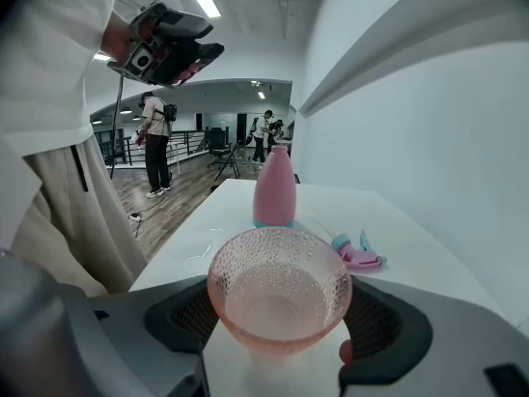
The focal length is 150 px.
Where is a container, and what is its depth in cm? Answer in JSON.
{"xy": [273, 188], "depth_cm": 25.2}
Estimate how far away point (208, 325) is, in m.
0.064
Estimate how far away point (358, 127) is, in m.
0.803
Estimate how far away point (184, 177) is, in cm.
300.8
